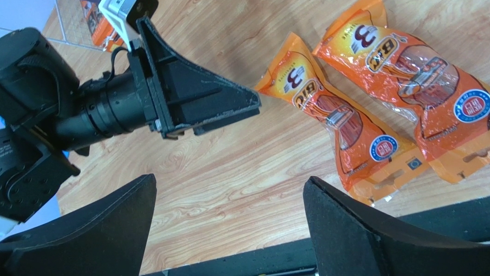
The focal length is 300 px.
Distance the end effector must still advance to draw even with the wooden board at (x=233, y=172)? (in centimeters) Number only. 14.8
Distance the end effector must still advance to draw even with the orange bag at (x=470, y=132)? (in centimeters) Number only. 6.8
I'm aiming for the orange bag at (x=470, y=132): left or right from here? right
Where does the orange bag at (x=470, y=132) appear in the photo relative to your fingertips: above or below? above
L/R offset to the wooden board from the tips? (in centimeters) right by 0.7
